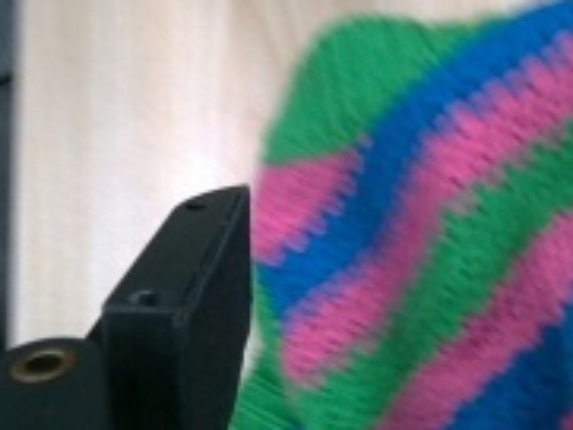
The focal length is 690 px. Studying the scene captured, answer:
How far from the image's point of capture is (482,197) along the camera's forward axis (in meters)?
0.148

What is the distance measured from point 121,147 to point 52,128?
23mm

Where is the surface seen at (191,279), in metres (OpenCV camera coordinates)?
(-0.010, 0.007, 0.076)

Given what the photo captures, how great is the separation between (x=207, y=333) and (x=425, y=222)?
84 millimetres

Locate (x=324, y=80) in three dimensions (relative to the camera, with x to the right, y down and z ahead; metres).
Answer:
(0.010, -0.035, 0.179)

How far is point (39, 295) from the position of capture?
0.597 ft

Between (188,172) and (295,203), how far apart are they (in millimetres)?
34

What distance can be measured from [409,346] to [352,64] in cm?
7.4

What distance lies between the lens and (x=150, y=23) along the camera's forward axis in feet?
0.678

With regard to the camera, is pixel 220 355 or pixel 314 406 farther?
pixel 314 406

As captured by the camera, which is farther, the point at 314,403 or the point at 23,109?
the point at 23,109

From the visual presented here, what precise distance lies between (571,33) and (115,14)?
0.132 metres

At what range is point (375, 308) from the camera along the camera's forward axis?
0.154 meters

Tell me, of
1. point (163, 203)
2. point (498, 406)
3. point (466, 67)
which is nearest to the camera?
point (498, 406)

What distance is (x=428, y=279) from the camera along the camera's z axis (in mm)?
149

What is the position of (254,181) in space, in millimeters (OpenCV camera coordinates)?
(-8, -9, 179)

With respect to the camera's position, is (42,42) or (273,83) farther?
(42,42)

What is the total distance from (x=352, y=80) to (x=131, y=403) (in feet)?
0.397

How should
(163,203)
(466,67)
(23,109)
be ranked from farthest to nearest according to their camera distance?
(23,109) > (163,203) > (466,67)

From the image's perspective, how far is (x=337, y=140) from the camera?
0.170 metres

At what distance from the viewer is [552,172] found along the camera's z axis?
5.75 inches

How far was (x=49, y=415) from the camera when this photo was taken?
6.0 cm

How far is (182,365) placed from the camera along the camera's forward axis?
7.0cm
